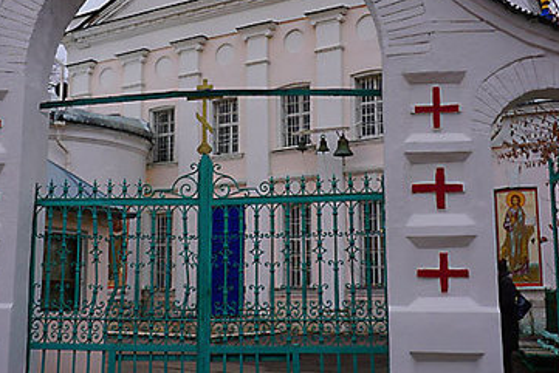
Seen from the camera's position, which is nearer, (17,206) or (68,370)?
(17,206)

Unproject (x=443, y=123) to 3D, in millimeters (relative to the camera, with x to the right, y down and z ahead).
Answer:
(1277, -502, 6519)

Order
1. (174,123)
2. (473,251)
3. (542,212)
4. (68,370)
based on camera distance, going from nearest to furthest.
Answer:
(473,251)
(68,370)
(542,212)
(174,123)

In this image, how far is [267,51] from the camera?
881 inches

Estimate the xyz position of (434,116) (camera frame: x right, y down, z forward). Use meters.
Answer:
(1.21, -0.55, 6.53)

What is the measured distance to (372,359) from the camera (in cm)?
655

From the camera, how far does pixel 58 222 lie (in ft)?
29.6

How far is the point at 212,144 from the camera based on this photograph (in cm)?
2316

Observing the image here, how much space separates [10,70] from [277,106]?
50.6 ft

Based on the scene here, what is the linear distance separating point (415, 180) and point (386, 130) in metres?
0.46

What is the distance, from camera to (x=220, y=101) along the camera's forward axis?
2334cm

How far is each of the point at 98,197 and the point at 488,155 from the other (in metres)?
3.25

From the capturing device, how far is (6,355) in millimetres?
6658

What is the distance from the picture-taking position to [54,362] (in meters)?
9.59

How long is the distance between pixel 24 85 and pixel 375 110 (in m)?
14.8

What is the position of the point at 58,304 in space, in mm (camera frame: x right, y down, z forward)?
(-2171, 1146, 8111)

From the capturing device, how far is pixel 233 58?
23068 millimetres

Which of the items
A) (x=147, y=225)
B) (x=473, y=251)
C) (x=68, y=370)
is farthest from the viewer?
(x=147, y=225)

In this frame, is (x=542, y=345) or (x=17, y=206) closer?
(x=17, y=206)

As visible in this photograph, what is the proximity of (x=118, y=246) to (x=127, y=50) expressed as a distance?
1684cm

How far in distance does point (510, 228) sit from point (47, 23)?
1337 centimetres

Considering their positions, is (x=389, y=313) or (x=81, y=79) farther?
(x=81, y=79)

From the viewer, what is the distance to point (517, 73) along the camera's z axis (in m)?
6.51
